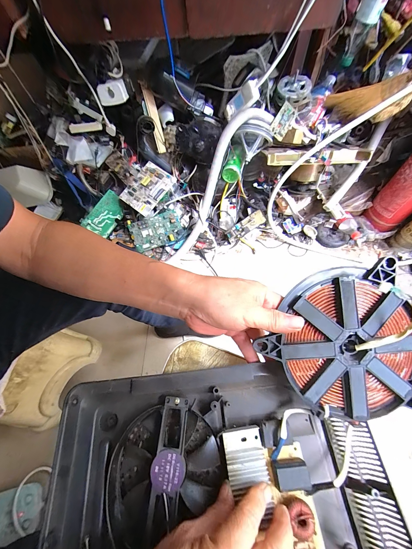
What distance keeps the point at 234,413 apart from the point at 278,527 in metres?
0.104

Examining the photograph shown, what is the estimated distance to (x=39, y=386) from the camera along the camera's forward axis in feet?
1.931

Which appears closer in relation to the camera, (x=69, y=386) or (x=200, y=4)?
(x=200, y=4)

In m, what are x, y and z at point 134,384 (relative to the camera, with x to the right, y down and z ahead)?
(-0.089, 0.137, 0.270)

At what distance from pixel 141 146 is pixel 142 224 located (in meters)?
0.318

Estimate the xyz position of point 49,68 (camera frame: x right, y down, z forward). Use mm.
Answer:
(-500, -659, 693)

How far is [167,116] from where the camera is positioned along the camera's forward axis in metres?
0.823

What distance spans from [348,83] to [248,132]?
46.3 cm

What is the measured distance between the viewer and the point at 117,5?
1.757 ft

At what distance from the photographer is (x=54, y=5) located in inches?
21.42

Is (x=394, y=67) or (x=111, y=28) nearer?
(x=111, y=28)

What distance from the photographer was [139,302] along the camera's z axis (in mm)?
265

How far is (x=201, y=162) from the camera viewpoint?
905 mm

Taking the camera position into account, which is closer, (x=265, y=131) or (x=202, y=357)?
(x=202, y=357)

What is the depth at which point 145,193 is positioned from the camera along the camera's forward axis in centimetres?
86.2

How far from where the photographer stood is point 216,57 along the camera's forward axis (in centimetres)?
78.8

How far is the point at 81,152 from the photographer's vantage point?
80.2 cm

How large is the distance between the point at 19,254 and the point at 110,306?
0.164m

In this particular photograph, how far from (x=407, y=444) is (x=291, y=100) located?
939mm

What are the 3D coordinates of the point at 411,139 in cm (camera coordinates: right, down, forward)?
(74.5, -49.0, 78.5)

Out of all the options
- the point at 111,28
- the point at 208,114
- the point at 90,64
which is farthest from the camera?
the point at 208,114

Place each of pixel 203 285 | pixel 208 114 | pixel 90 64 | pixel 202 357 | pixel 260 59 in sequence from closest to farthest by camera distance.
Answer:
pixel 203 285 < pixel 202 357 < pixel 90 64 < pixel 260 59 < pixel 208 114

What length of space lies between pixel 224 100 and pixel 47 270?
870 mm
